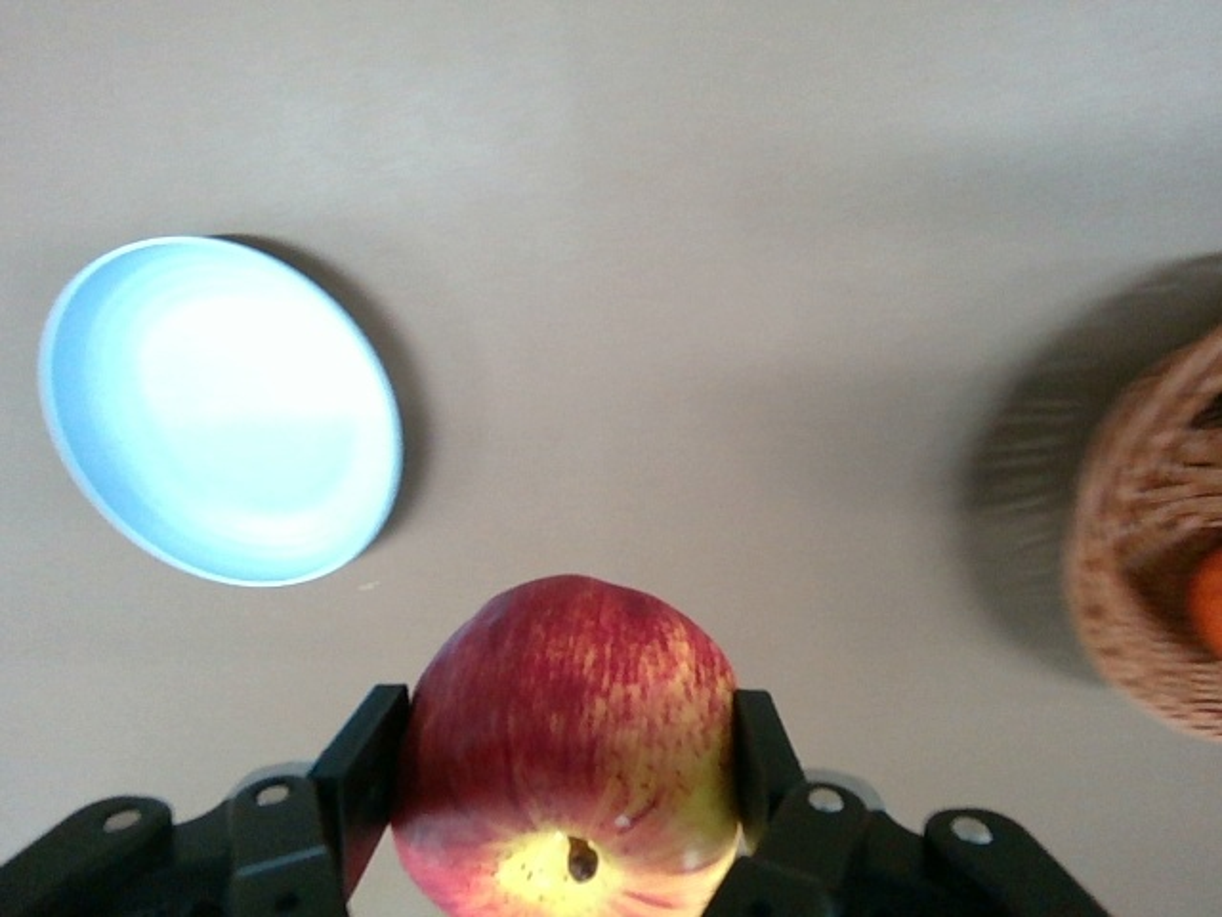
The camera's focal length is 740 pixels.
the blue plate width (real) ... 202 millimeters
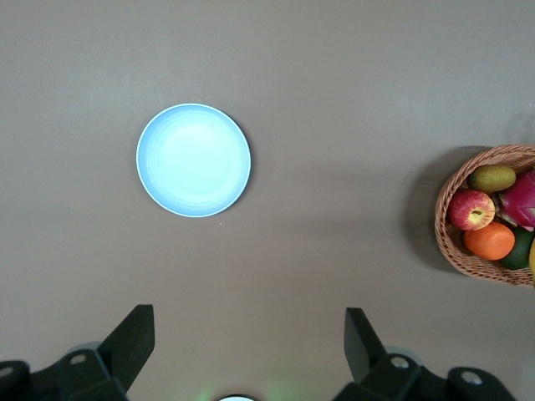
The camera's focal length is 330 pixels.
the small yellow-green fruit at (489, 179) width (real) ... 47 millimeters
